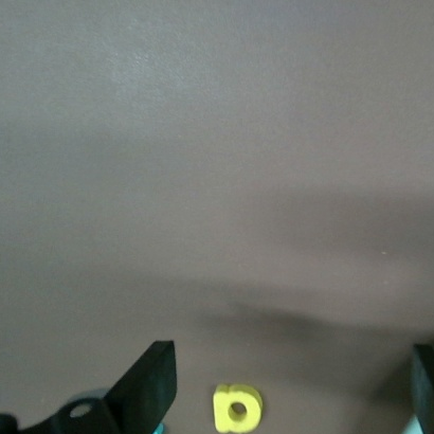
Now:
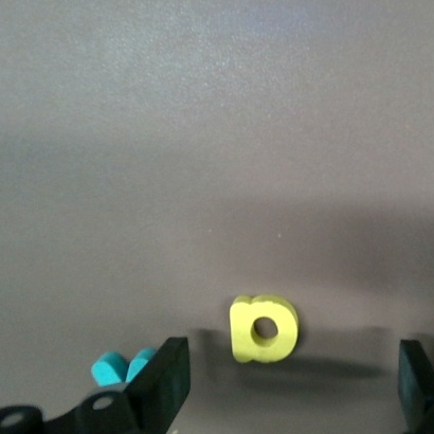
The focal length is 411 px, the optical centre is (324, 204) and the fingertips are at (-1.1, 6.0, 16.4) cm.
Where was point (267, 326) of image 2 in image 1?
[240, 406]
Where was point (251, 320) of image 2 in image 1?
[228, 404]
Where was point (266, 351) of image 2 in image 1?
[239, 425]
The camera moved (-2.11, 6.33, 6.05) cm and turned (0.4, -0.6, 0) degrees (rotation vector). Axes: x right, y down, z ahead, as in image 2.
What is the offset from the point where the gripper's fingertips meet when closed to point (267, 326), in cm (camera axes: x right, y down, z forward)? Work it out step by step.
In image 1: (240, 406)
Lens distortion: small
Without the rotation = (240, 406) rotated by (-0.4, 0.6, 0) degrees = (244, 409)
Shift in y = 409 - 326 = 83 px
Pixels from centre = 409 - 204 = 205 px
Depth = (focal length · move down - pixels from centre · move ahead) / shift = (411 · 6.33 - 205 · 6.05) / 83 = (2601.63 - 1240.25) / 83 = 1361.38 / 83 = 16.4 cm
Right of the camera = (x - centre x) · depth / focal length = (267 - 324) · 16.4 / 411 = -2.3 cm
Down from the camera = (y - centre y) · depth / focal length = (326 - 204) · 16.4 / 411 = 4.9 cm
Offset = (right, down, depth) - fingertips = (-2.3, 4.9, 16.4) - (-1.1, 6.0, 16.4) = (-1.2, -1.1, 0.0) cm
Would closing now pinch that exact spot? maybe
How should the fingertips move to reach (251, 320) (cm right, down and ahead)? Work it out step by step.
In image 1: (228, 404)
Lens distortion: small
Without the rotation = (228, 404) rotated by (-0.4, 0.6, 0) degrees = (232, 407)
Shift in y = 407 - 320 = 87 px
Pixels from centre = 407 - 204 = 203 px
Depth = (focal length · move down - pixels from centre · move ahead) / shift = (411 · 6.33 - 203 · 6.05) / 87 = (2601.63 - 1228.15) / 87 = 1373.48 / 87 = 15.8 cm
Right of the camera = (x - centre x) · depth / focal length = (251 - 324) · 15.8 / 411 = -2.8 cm
Down from the camera = (y - centre y) · depth / focal length = (320 - 204) · 15.8 / 411 = 4.5 cm
Offset = (right, down, depth) - fingertips = (-2.8, 4.5, 15.8) - (-1.1, 6.0, 16.4) = (-1.7, -1.5, -0.6) cm
Would closing now pinch that exact spot? maybe
